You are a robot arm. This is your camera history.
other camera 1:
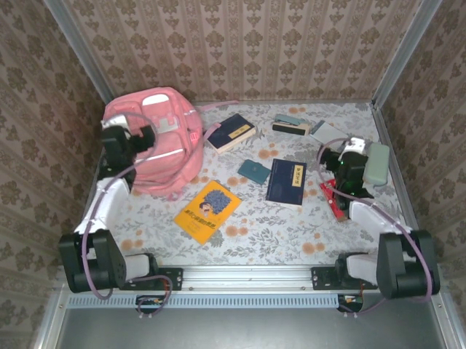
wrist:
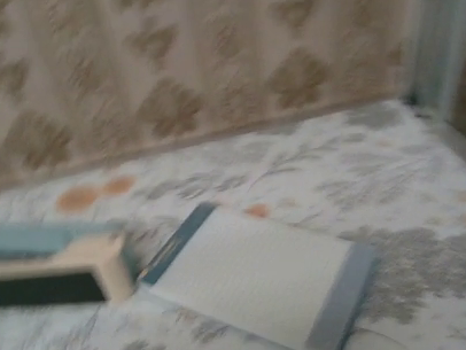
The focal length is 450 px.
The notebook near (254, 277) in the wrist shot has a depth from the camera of 31.0 centimeters.
